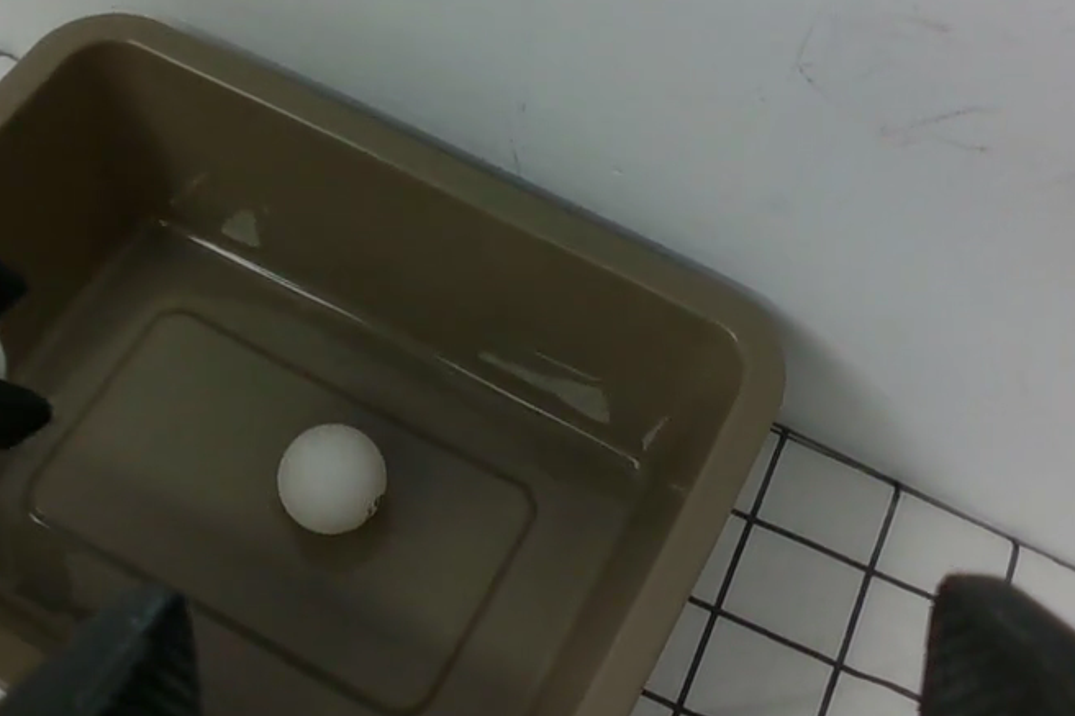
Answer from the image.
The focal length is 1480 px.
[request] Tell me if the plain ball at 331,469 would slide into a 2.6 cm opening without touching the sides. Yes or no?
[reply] no
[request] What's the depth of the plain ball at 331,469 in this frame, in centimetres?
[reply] That's 54.9 cm.
